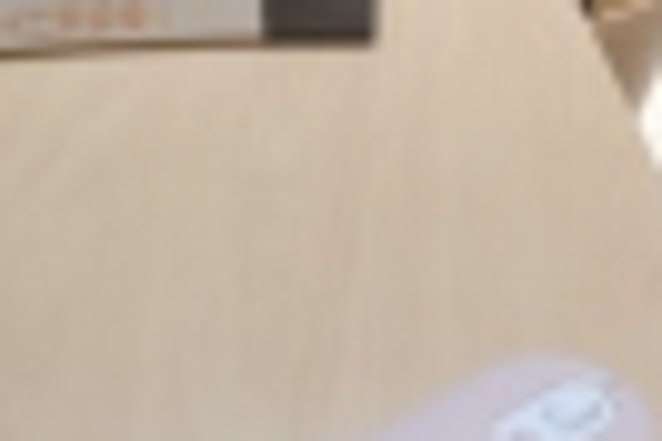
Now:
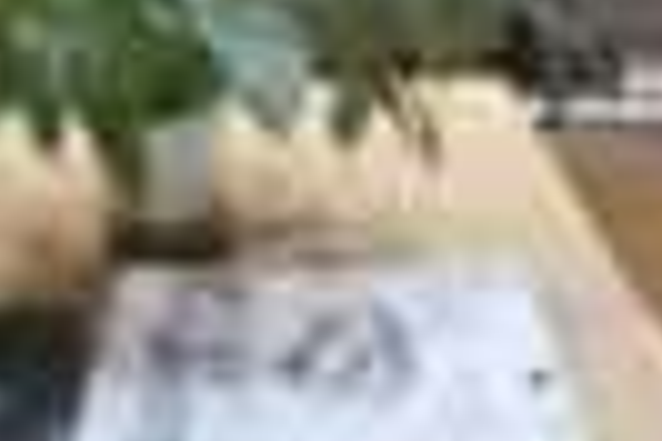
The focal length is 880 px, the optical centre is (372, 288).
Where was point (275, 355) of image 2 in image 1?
out of view
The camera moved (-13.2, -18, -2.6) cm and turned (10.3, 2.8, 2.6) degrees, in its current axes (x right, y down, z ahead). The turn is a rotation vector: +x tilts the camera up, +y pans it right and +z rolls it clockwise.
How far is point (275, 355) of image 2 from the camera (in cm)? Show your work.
Match in image 1: out of view, so can't triangulate
Estimated depth ≈ 50.8 cm
